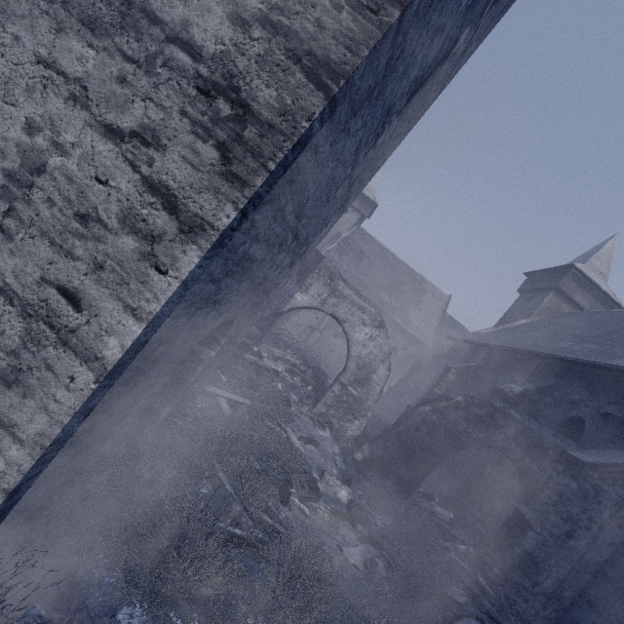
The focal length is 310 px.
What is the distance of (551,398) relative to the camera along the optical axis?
11.0 meters

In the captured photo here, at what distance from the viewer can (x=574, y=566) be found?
7223 mm

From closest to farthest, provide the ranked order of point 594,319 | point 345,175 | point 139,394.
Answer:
point 139,394 → point 345,175 → point 594,319

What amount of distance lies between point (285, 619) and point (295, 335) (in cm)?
2610

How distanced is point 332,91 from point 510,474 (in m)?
12.6

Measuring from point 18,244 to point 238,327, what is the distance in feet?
8.20

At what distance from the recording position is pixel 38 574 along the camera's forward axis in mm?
2135

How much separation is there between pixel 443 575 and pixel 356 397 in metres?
4.94

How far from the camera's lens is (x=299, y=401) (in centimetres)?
1059

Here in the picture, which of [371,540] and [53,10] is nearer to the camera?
[53,10]

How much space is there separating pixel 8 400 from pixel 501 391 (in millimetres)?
13525

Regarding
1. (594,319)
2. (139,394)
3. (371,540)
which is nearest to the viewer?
(139,394)

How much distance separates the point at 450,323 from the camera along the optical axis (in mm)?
32094

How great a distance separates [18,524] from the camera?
6.81 ft

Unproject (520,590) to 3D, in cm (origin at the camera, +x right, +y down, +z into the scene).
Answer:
(484, 647, 725)

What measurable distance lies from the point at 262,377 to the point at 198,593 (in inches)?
233

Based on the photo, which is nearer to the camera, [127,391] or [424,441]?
[127,391]

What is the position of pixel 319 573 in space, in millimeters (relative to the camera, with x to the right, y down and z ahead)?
(87, 3124, 3723)

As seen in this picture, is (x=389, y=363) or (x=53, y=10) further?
(x=389, y=363)

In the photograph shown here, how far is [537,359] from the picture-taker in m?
13.0

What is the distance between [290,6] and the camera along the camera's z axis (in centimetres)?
166

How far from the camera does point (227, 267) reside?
6.89ft

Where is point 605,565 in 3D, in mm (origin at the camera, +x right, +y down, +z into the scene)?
(6695, 5762, 7105)
